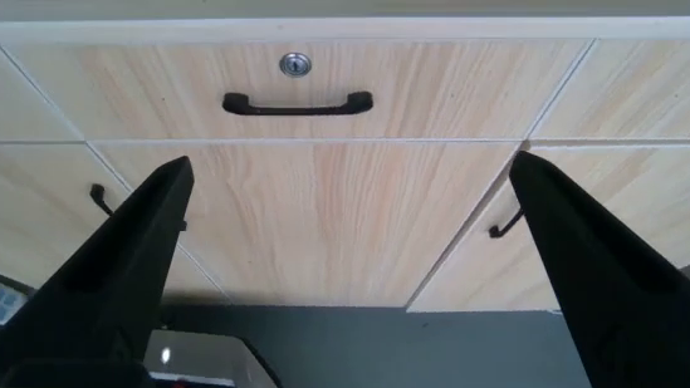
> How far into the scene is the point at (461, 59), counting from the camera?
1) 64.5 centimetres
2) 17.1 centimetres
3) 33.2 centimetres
3
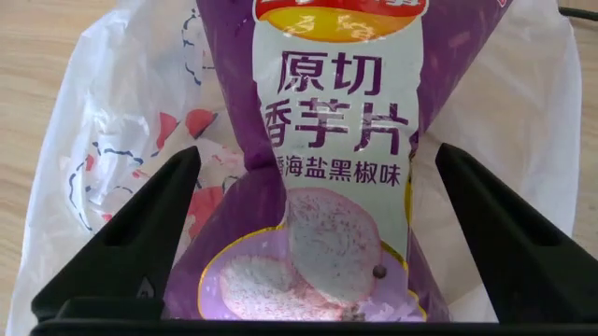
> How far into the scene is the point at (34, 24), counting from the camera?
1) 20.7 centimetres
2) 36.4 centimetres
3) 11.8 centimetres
2
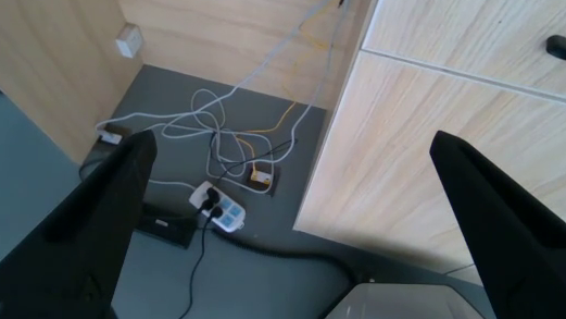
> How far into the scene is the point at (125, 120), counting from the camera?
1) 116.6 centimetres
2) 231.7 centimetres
1
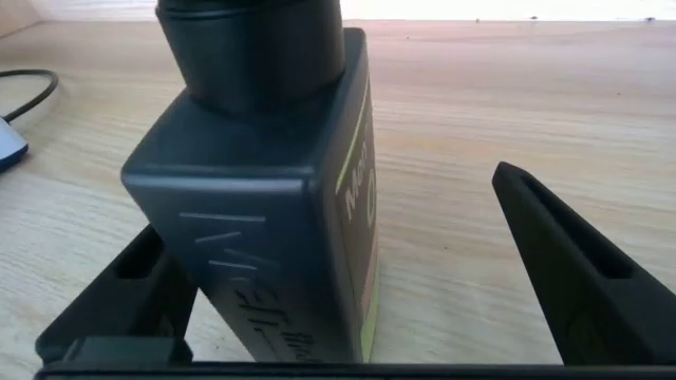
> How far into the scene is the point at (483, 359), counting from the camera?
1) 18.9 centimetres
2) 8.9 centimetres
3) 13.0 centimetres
3
